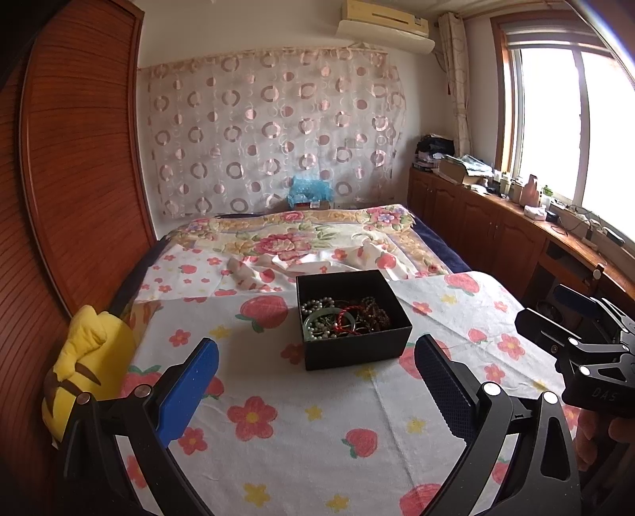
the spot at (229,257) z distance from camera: 1.058m
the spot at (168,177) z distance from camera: 1.735m
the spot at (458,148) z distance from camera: 1.668m
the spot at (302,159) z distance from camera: 1.941m
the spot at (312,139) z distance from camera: 1.852m
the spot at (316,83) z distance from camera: 1.573m
